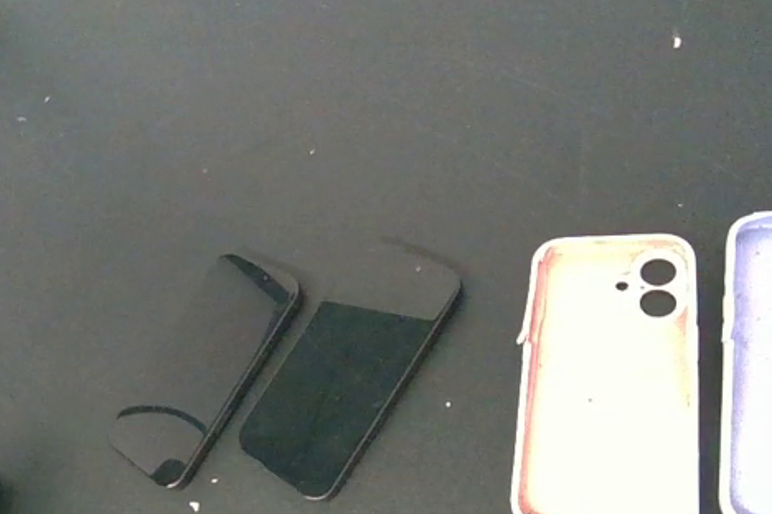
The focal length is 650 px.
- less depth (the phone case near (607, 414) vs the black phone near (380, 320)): the phone case
